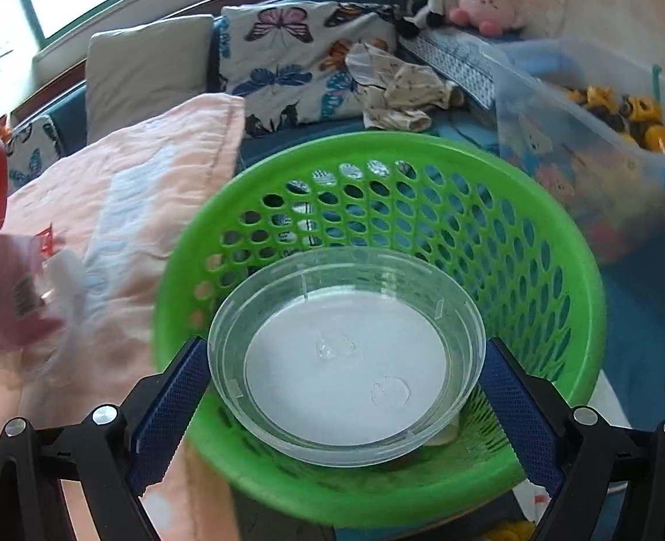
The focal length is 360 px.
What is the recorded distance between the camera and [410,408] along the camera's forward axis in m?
0.118

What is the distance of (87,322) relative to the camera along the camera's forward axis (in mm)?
230

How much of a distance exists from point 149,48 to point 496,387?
1280 mm

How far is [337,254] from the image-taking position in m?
0.151

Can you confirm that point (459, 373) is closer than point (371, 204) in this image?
Yes

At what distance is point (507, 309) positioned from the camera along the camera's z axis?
0.270m

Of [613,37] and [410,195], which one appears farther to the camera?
[613,37]

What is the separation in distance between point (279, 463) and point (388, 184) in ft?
0.751

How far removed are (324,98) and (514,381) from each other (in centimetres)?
99.9

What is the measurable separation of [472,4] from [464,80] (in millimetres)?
258

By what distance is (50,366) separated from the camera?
0.175m

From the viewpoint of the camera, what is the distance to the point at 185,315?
0.662ft

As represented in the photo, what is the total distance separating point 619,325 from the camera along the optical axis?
0.403m

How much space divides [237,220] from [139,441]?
202 mm

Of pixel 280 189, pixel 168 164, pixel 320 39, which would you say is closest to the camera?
pixel 280 189

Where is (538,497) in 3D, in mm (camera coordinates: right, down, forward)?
(234, 271, 302)

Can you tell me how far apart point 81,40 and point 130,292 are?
2035mm

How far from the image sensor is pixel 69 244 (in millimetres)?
309

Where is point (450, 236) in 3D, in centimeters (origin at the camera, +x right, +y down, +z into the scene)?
(10.7, -2.9, 31.0)

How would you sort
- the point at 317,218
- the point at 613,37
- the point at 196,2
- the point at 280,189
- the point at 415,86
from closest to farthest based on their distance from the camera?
the point at 280,189, the point at 317,218, the point at 613,37, the point at 415,86, the point at 196,2

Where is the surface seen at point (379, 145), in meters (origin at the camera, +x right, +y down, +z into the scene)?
(0.037, -0.099, 0.273)

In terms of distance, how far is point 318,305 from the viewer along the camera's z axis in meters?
0.148
